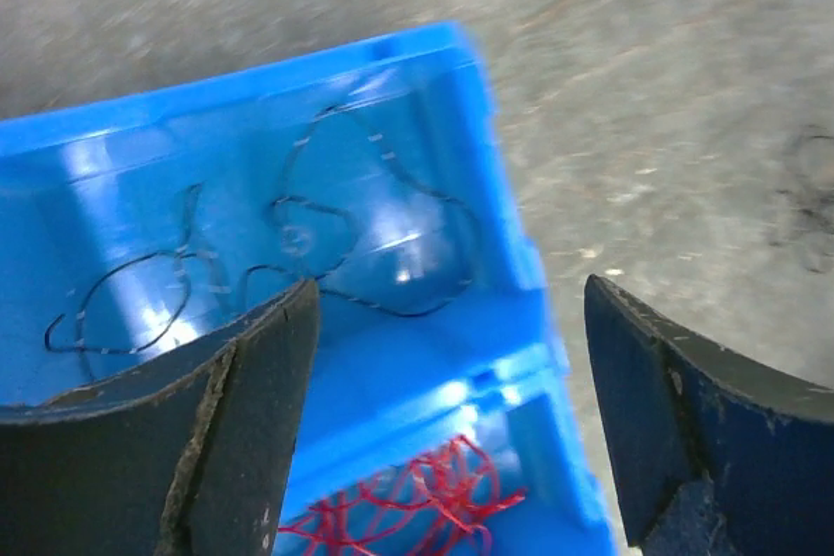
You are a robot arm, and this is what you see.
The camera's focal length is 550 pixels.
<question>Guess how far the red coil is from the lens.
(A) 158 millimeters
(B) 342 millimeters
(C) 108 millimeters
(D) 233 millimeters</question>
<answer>B</answer>
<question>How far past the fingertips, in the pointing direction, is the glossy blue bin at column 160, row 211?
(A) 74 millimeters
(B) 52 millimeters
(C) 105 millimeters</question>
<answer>C</answer>
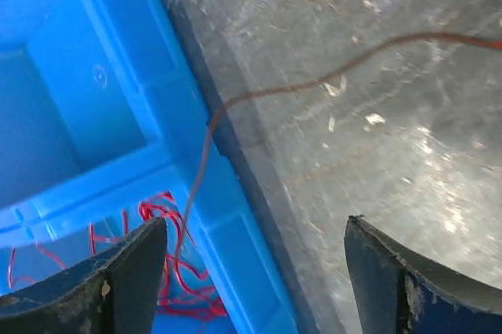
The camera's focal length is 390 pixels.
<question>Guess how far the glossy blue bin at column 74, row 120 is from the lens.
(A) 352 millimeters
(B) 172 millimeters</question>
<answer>A</answer>
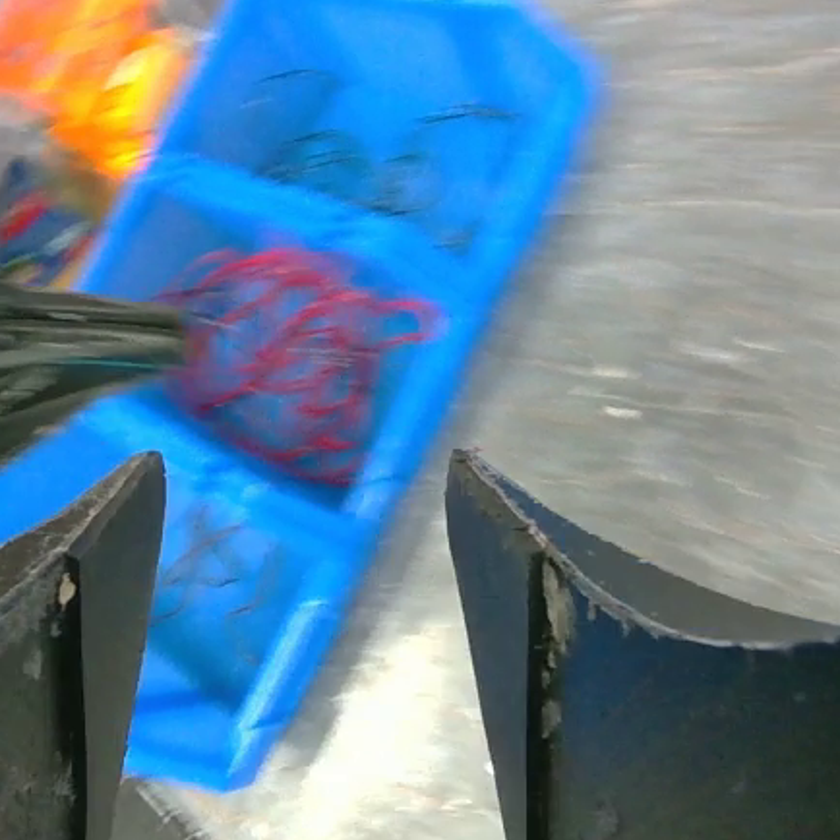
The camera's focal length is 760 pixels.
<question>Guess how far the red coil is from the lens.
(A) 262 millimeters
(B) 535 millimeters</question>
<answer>B</answer>
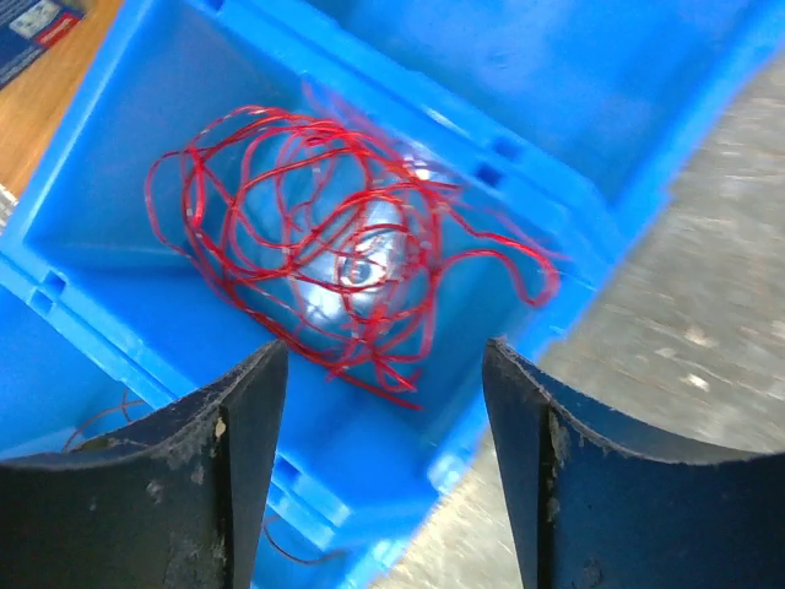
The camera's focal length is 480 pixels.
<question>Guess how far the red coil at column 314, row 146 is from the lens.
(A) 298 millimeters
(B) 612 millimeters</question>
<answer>A</answer>
